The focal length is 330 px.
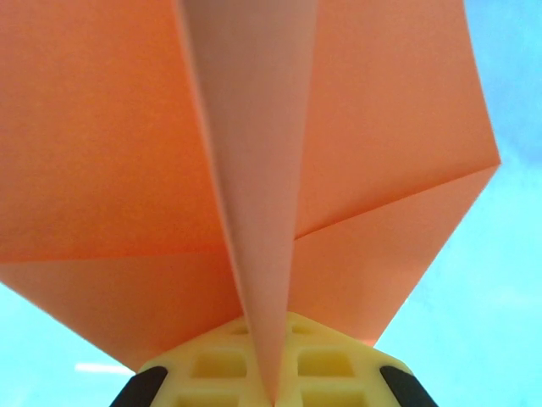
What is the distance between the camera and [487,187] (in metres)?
0.10

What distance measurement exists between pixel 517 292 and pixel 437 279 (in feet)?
0.09

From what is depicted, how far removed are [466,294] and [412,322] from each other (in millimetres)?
20

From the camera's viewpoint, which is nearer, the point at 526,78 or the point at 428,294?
the point at 526,78

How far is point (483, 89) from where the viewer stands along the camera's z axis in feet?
0.30

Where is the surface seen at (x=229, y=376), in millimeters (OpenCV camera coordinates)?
(-8, 37, 71)

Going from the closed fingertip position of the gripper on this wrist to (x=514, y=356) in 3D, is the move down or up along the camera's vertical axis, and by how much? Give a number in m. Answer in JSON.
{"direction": "down", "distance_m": 0.020}

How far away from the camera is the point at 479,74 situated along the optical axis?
90 millimetres

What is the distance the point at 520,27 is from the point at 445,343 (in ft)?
0.34

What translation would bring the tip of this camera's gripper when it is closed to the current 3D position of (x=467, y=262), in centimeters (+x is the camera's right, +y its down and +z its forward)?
(6.5, -1.6, 1.6)

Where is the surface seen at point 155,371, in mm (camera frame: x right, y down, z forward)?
(-21, 31, 62)

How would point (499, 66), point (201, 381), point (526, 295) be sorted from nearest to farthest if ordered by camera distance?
1. point (201, 381)
2. point (499, 66)
3. point (526, 295)

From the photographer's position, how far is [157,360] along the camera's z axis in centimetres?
6.6

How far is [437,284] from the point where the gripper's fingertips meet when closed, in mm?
60

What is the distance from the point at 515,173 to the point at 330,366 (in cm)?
7.9

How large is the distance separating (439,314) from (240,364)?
0.268ft

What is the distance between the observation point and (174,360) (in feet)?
0.21

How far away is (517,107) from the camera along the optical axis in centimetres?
9.2

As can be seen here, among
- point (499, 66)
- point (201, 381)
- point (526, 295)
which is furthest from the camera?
point (526, 295)

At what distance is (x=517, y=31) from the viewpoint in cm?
8.6

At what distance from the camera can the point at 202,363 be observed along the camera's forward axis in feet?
0.23

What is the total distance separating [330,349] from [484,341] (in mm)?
83

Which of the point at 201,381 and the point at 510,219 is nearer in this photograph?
the point at 201,381

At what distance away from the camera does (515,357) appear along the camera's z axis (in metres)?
0.12

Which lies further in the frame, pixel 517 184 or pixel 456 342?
pixel 456 342

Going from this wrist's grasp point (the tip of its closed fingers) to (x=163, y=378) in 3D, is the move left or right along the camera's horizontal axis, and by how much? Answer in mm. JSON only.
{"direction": "left", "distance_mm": 20}

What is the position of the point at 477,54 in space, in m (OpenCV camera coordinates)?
(0.057, -0.040, 0.089)
